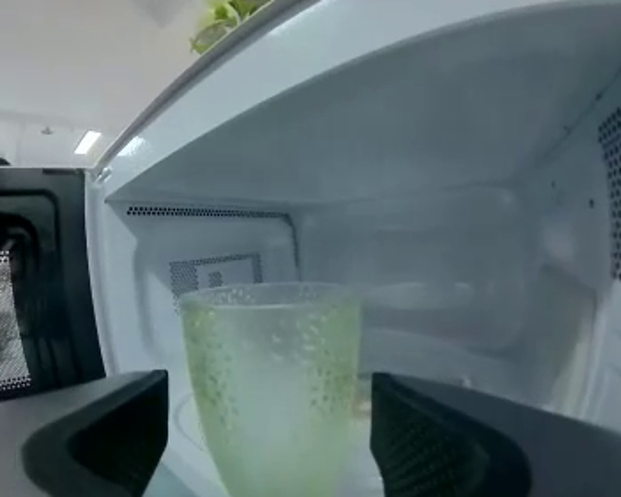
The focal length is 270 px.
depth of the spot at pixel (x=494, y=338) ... 26.2 cm.
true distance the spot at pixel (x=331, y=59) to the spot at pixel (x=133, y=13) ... 352.2 cm.
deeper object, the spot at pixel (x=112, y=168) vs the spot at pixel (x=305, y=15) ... The spot at pixel (x=112, y=168).
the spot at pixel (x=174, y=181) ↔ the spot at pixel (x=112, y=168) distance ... 5.0 cm.
